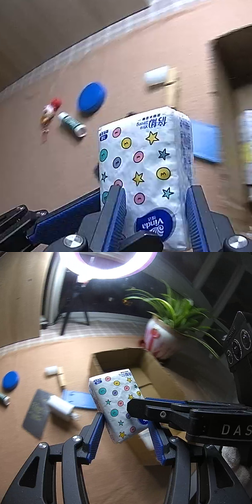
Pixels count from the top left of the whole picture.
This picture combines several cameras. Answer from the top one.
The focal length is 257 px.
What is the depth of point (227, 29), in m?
0.31
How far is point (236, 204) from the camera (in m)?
0.18
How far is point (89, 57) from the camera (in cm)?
44.5
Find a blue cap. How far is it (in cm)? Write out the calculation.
Position in the image: (92, 98)
Endpoints: (81, 112), (101, 84)
Size in pixels = √((101 - 81)² + (112 - 84)²) = 34 px
True size ≈ 5.1 cm
Depth = focal length × true size / size in pixels = 257 × 5.1 / 34 = 38.5 cm
